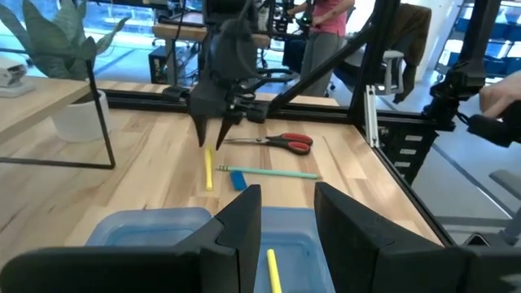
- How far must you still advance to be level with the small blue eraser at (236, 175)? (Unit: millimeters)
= 309
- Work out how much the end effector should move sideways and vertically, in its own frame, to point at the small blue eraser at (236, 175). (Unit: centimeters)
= left 5.7, then down 14.0
